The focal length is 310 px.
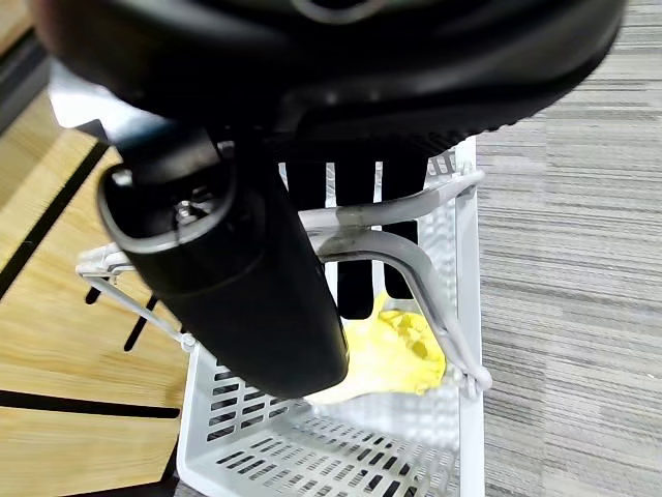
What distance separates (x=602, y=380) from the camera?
498 mm

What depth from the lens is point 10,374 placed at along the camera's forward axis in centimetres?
33.2

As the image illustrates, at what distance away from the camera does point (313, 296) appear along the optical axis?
0.076m

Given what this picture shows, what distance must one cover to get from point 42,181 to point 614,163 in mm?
984

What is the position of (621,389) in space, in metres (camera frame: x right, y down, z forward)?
(0.460, 0.211, 0.485)

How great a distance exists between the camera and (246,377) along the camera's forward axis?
0.287 ft

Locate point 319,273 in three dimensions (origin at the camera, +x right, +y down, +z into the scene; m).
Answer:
(-0.003, 0.004, 0.077)

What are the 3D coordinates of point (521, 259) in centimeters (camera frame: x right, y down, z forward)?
(38.4, 0.5, 62.2)

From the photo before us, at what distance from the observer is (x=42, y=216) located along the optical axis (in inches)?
13.49

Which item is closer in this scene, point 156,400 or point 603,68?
point 156,400

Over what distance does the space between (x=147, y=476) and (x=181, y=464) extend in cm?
31.5

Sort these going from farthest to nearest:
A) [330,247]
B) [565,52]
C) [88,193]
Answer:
[88,193]
[330,247]
[565,52]

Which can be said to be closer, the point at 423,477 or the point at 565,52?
the point at 565,52

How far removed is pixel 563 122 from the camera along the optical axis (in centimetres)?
74.7

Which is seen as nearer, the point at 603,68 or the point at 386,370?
the point at 386,370

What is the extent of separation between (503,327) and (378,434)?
34.6cm

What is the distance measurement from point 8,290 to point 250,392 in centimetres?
27.7

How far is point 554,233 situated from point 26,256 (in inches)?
32.93

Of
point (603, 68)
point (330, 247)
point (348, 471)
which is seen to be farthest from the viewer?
point (603, 68)

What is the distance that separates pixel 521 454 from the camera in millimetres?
486

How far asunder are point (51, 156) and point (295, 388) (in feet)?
1.355

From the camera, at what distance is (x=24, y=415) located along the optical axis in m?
0.347

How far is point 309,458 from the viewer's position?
311 mm
